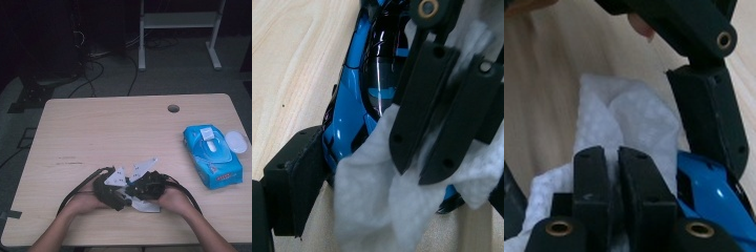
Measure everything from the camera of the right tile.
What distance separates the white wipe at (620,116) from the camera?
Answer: It's roughly 9.9 cm from the lens.
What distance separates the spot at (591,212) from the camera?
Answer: It's roughly 6.3 cm from the lens.
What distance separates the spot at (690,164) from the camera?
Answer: It's roughly 12.1 cm from the lens.
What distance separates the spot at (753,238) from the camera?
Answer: It's roughly 10.7 cm from the lens.
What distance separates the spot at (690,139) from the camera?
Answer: It's roughly 13.1 cm from the lens.
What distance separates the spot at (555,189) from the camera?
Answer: It's roughly 8.5 cm from the lens.
